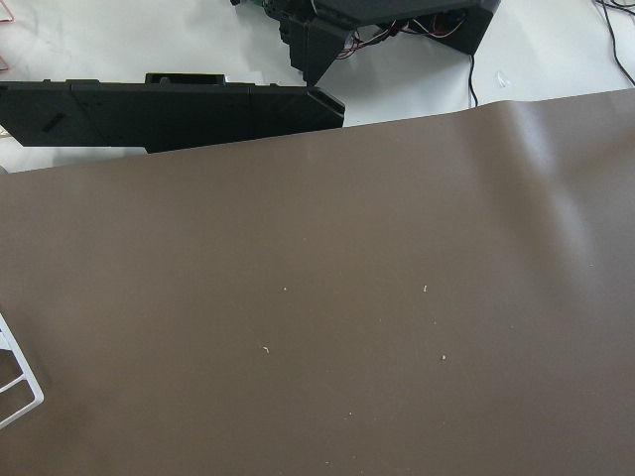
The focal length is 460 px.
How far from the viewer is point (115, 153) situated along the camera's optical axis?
0.621 m

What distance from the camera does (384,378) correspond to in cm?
45.6

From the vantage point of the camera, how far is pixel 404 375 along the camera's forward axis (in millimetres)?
458

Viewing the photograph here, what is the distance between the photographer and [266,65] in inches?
26.99

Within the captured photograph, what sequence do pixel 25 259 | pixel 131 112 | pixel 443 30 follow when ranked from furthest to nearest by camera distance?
1. pixel 443 30
2. pixel 131 112
3. pixel 25 259

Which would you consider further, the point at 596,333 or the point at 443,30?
the point at 443,30

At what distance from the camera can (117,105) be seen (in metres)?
0.506

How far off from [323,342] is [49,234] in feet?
1.004

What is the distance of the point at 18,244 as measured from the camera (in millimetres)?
473

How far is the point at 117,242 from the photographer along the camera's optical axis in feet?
1.579

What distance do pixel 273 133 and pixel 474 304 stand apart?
1.006 ft

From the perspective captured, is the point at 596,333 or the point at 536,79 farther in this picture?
the point at 536,79

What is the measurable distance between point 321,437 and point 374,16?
484 millimetres

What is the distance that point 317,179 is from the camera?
0.520m

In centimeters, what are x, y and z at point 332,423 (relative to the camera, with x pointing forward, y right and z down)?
(44.0, 1.4, 17.5)

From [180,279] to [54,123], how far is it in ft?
0.816

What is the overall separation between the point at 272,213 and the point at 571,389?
356mm

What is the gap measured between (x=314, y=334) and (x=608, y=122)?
45.2cm

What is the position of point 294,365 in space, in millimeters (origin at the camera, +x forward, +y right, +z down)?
(455, -23, 123)

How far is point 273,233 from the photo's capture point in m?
0.496

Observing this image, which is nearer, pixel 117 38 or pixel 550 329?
pixel 550 329

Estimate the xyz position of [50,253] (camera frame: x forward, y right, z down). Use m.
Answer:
(0.473, -0.275, 0.013)

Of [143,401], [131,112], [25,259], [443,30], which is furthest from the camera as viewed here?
[443,30]
